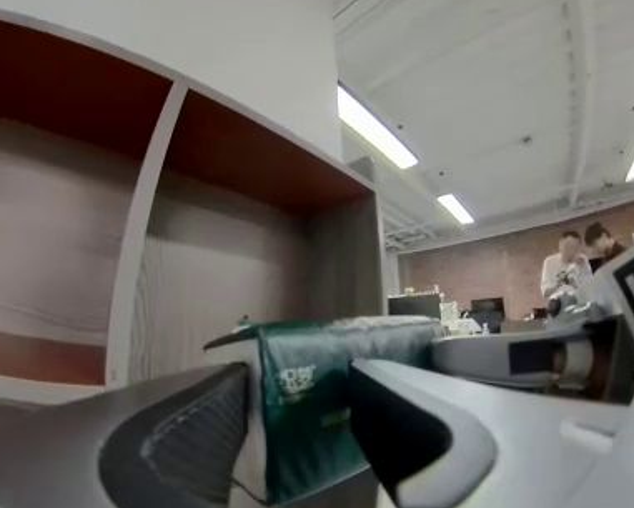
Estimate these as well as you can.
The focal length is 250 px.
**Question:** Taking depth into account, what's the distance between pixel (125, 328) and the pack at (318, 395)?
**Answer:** About 10.2 cm apart.

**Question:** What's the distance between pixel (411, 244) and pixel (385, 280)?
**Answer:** Roughly 512.7 cm.

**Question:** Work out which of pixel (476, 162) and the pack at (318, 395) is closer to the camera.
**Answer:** The pack at (318, 395) is in front.

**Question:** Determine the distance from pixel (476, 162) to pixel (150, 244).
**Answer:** It comes to 350.2 cm.

